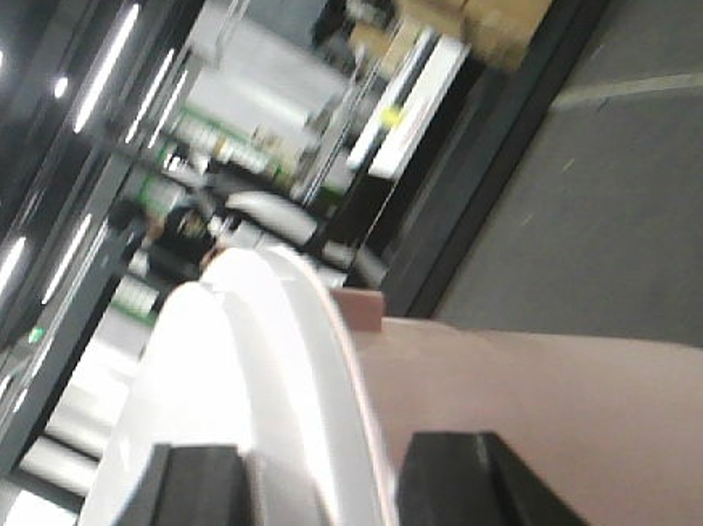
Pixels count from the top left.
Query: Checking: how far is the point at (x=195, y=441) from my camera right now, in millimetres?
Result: 136 mm.
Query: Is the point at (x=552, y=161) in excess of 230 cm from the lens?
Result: Nope.
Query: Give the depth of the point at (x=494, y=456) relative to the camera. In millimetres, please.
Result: 103 mm.
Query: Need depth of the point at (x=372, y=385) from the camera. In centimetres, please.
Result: 14.0 cm.
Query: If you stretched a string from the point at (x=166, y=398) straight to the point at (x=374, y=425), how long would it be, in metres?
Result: 0.061 m.
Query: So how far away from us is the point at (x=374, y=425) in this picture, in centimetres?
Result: 12.0 cm.
